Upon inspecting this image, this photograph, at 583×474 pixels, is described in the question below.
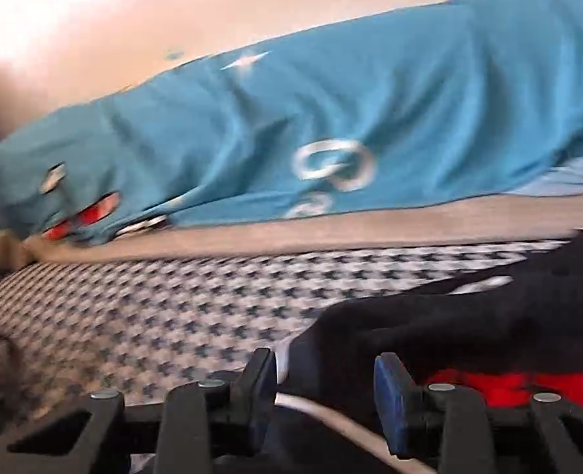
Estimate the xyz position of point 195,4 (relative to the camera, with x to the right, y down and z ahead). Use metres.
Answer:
(-0.111, -0.261, 0.502)

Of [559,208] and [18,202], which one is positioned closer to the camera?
[559,208]

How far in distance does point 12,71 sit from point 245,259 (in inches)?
22.13

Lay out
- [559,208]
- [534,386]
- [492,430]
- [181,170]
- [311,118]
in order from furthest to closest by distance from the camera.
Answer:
[181,170]
[311,118]
[559,208]
[534,386]
[492,430]

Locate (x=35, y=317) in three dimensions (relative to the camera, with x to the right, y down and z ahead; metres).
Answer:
(-0.283, 0.086, 0.480)

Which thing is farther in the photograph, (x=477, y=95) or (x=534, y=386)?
(x=477, y=95)

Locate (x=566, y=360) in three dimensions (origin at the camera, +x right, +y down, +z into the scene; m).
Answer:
(0.142, 0.064, 0.219)

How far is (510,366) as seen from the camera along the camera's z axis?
0.231 meters

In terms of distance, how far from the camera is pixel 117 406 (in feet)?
0.274

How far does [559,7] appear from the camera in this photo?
0.300 m

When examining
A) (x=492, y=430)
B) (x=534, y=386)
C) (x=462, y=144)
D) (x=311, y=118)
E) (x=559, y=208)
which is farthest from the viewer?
(x=311, y=118)

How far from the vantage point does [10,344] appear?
365 millimetres

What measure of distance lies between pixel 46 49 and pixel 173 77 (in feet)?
1.004

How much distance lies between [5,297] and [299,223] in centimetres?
40.7

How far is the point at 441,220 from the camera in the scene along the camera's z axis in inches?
14.11

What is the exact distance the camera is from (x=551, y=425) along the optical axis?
0.072 metres

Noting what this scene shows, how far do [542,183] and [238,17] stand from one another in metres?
0.354

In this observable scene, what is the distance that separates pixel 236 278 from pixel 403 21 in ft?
0.843

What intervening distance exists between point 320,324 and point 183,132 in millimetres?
287

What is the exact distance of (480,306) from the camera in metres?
0.251

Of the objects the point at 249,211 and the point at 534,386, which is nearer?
the point at 534,386

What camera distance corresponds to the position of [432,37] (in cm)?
35.2

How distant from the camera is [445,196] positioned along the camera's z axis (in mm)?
368
